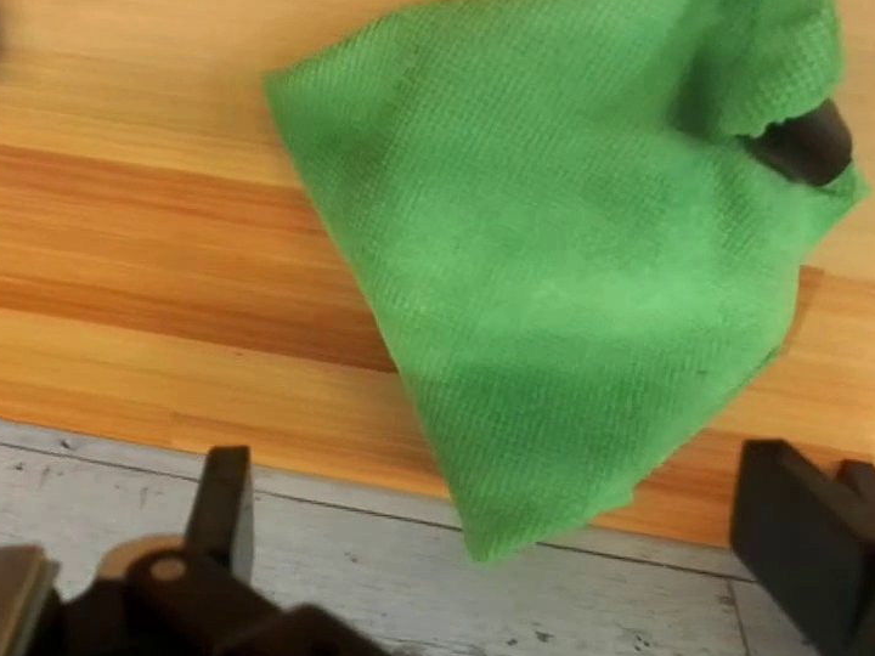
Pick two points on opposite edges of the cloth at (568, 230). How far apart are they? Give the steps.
Actual size ~ 12.6 cm
Edge pixels: (375, 319), (836, 109)
Apparent size = sqrt((836 - 375)**2 + (319 - 109)**2) = 507 px
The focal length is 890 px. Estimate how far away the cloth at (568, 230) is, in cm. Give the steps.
Depth = focal length * actual size / apparent size = 890 * 12.6 / 507 = 22.1 cm
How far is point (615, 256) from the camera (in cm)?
24.3
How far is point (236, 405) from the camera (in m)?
0.316
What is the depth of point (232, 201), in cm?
27.6
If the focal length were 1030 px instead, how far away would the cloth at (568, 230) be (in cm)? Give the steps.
Depth = focal length * actual size / apparent size = 1030 * 12.6 / 507 = 25.6 cm
